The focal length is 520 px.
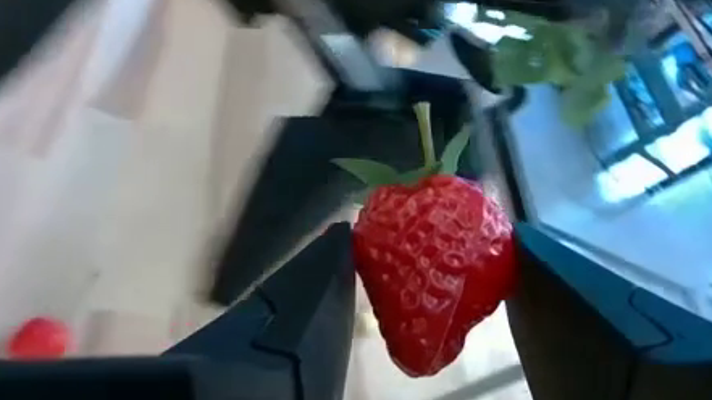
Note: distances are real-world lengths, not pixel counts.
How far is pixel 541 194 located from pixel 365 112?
257.9 centimetres

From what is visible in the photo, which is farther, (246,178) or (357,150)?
(246,178)

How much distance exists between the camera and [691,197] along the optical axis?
3302mm

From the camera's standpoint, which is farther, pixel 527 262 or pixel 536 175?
pixel 536 175

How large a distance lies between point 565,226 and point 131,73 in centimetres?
250.2

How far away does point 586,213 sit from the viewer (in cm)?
276.3

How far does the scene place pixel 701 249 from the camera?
326.6cm

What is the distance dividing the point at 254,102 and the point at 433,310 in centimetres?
36.7

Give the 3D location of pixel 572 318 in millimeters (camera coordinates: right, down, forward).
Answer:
(31, 17, 74)

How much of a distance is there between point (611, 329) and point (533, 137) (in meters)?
2.964

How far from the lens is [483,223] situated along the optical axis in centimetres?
9.5

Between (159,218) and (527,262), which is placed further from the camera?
(159,218)

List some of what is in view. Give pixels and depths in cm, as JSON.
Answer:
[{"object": "strawberry", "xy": [430, 275], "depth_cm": 9.3}]

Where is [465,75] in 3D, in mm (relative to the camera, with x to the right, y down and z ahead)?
(110, -125, 512)

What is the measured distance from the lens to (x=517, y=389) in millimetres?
457

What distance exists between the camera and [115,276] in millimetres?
301

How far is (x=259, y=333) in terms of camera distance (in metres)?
0.065

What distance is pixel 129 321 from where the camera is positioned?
0.295 metres
